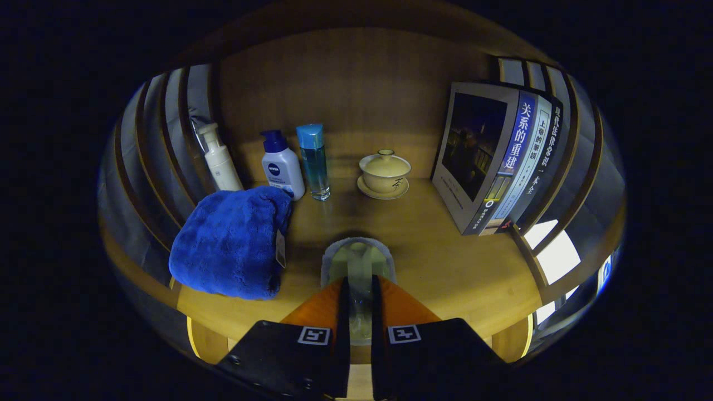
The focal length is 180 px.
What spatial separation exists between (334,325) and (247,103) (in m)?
0.40

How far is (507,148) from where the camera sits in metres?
0.14

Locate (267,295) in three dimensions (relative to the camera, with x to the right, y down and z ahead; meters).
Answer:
(-0.098, 0.105, 0.152)

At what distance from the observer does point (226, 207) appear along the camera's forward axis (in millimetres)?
216

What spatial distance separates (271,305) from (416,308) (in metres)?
0.17

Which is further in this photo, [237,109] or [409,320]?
[237,109]

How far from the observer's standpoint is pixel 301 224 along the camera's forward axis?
10.76 inches

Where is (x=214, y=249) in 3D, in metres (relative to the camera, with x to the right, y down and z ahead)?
(-0.167, 0.054, 0.155)

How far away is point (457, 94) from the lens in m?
0.20

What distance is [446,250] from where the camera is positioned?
0.750 feet

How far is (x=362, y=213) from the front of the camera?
29.4 cm

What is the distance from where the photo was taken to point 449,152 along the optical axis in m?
0.27

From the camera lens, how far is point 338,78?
22.8 centimetres

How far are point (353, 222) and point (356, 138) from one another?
0.18m

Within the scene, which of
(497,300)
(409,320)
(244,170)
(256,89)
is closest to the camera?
(409,320)

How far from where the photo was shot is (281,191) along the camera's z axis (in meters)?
0.25

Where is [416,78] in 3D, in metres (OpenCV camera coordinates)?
(0.096, -0.253, 0.223)

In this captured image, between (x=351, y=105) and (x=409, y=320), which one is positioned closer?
(x=409, y=320)

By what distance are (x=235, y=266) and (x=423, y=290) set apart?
0.675 ft

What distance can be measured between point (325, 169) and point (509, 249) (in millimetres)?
344

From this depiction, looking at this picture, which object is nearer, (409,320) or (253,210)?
(409,320)

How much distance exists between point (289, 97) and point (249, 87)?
9.4 cm

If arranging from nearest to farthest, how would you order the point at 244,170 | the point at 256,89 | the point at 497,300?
the point at 497,300
the point at 256,89
the point at 244,170
